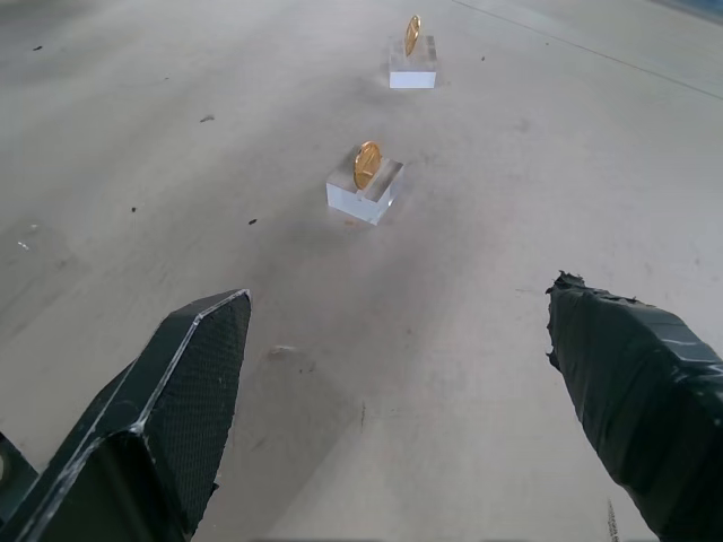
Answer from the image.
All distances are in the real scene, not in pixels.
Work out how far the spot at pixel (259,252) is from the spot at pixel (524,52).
235 mm.

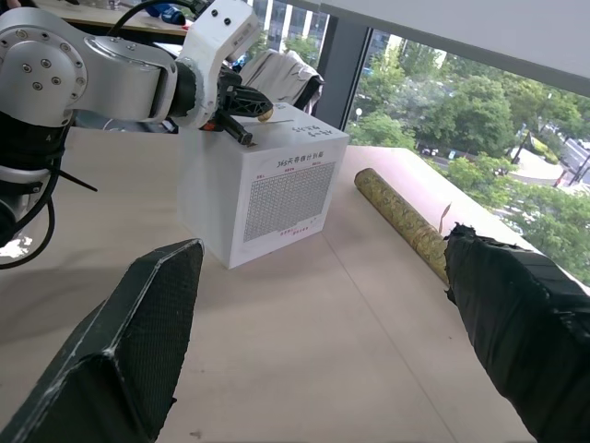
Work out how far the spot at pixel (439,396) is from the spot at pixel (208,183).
306 mm.

